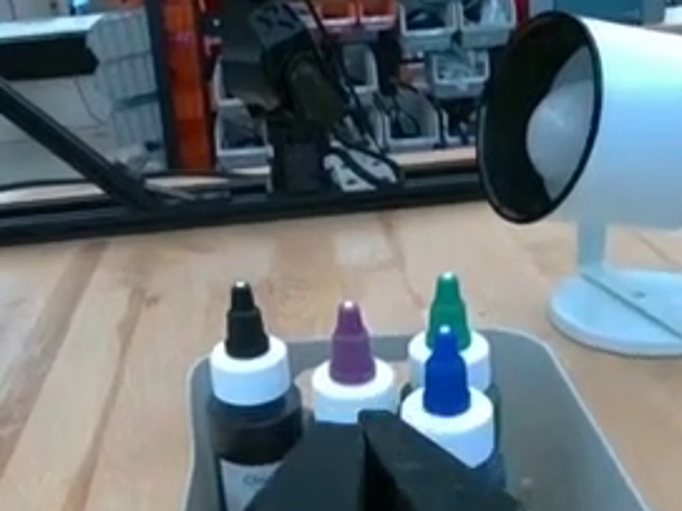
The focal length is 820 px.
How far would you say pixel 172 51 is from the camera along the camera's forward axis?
2.447 metres

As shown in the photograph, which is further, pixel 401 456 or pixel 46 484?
pixel 46 484

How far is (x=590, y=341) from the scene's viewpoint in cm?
47.7

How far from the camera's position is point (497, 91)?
48.2cm

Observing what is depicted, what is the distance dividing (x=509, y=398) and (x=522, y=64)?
226 millimetres

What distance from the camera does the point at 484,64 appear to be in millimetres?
2182

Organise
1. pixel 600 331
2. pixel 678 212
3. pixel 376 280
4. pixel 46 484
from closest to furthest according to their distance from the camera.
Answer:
pixel 46 484, pixel 678 212, pixel 600 331, pixel 376 280

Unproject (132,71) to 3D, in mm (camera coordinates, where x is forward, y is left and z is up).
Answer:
(2533, 655, 571)

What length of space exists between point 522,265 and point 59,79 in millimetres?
3215

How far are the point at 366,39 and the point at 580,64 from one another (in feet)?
5.687

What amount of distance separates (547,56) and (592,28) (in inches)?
2.33

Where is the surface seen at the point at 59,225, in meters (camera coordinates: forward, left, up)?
(0.708, 0.250, 0.027)

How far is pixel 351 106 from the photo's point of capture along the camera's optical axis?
72.2 centimetres

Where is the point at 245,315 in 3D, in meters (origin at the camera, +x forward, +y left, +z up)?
(0.276, 0.033, -0.021)

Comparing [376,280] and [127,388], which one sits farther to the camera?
[376,280]

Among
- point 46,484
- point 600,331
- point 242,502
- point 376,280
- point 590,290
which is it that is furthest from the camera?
point 376,280

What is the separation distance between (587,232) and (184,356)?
26.7cm

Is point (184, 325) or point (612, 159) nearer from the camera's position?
point (612, 159)

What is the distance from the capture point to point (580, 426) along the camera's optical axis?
27.7 cm

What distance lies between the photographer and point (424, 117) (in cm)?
223.0

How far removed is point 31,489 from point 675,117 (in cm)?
35.5

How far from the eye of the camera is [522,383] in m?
0.313

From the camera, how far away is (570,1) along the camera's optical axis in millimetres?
2172
